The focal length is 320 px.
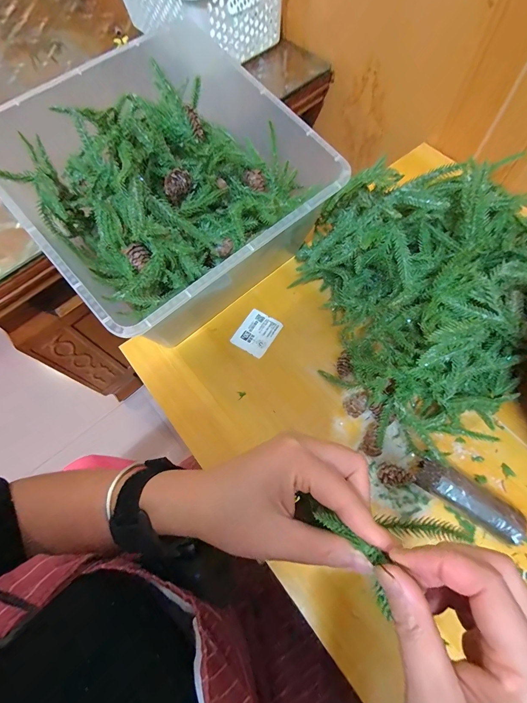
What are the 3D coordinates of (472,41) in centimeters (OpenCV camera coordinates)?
(27.8, -41.0, 43.3)

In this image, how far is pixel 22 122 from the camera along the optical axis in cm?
36.3

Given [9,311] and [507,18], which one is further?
[9,311]

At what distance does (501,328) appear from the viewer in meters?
0.311

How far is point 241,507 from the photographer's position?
0.175 meters

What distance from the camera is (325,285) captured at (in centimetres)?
45.0

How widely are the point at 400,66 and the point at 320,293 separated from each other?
0.410 metres

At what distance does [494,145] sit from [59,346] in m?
0.815

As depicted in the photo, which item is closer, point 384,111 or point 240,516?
point 240,516

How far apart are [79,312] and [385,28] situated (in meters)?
0.697

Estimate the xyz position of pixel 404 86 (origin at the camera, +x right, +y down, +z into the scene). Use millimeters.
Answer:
(235, -438, 541)

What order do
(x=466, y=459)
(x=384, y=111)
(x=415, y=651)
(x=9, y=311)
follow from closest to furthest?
(x=415, y=651), (x=466, y=459), (x=9, y=311), (x=384, y=111)

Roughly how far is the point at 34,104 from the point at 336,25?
1.697ft

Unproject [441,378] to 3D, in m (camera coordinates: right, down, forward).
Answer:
(0.173, 0.027, 0.309)

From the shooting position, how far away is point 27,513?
0.790 feet

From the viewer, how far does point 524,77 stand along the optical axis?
1.343 feet

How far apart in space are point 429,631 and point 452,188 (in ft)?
1.353

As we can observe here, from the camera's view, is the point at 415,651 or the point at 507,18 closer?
the point at 415,651

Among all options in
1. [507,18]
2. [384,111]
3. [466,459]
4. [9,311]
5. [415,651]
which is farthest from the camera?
[384,111]

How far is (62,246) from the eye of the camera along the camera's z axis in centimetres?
38.3

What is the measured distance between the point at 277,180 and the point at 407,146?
12.94 inches

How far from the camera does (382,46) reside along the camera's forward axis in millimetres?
533

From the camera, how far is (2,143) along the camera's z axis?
0.363 m
